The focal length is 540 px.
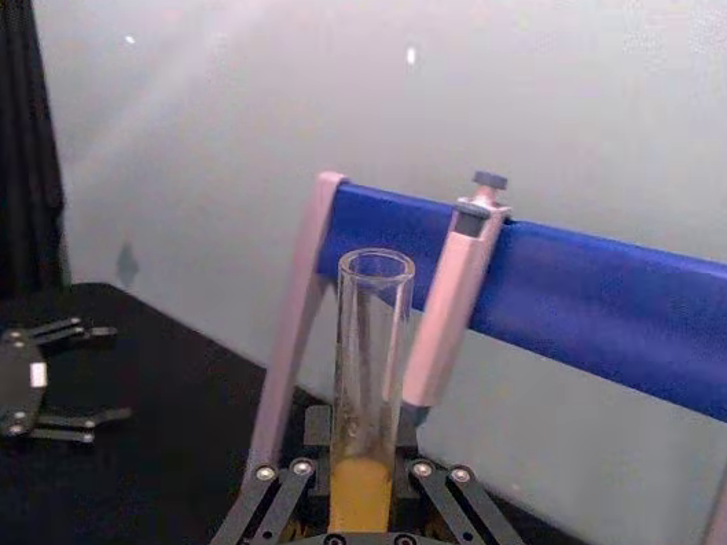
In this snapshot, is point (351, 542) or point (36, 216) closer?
point (351, 542)

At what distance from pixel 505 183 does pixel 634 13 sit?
0.508 ft

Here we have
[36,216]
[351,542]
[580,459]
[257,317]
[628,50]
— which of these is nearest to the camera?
[351,542]

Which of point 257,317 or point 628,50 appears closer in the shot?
point 628,50

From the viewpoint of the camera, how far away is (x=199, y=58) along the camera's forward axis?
0.605 meters

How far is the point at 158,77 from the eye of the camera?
0.661 m

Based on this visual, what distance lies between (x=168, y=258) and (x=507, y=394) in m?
0.500

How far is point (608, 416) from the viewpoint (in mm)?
416

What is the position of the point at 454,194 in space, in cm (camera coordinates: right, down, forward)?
(7.5, -6.5, 45.3)

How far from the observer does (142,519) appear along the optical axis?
0.421 meters

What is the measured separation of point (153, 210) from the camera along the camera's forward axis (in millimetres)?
741

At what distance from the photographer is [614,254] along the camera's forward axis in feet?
0.912

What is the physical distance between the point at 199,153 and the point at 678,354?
551mm

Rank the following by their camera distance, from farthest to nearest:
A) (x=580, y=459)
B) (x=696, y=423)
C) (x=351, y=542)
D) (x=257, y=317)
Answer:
(x=257, y=317) > (x=580, y=459) > (x=696, y=423) > (x=351, y=542)

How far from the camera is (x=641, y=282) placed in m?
0.270

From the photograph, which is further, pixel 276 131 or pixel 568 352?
pixel 276 131

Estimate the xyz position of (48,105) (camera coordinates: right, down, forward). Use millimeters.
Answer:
(-520, -277, 852)

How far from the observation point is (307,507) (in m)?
0.132

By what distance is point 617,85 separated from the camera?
14.08 inches

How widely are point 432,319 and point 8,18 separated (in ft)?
2.851

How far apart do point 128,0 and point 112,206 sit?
0.985 feet

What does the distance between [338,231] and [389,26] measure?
194 mm

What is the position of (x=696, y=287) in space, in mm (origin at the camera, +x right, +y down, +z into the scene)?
(152, 7, 256)
